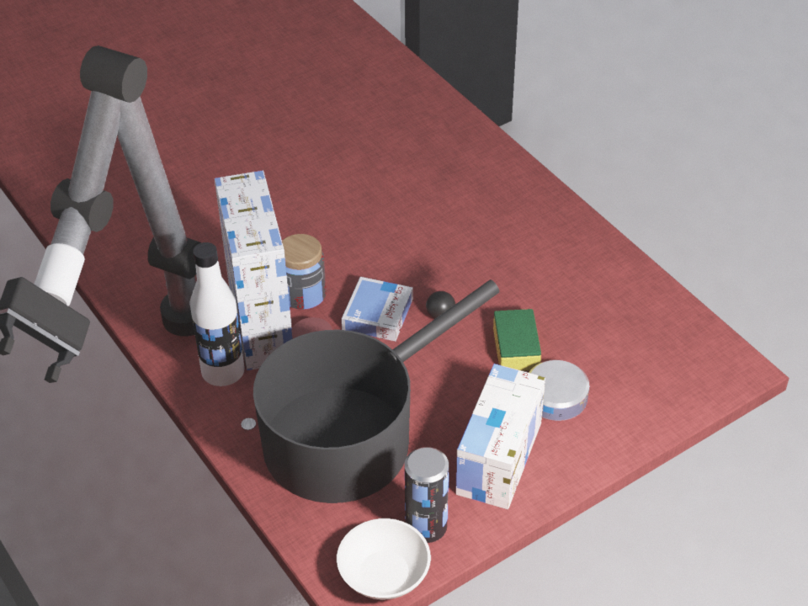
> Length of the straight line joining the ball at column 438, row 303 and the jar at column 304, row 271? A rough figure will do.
0.2 m.
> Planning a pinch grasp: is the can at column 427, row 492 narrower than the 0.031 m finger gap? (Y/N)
N.
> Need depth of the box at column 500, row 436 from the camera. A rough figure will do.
1.8 m.
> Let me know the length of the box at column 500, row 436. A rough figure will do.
0.2 m.
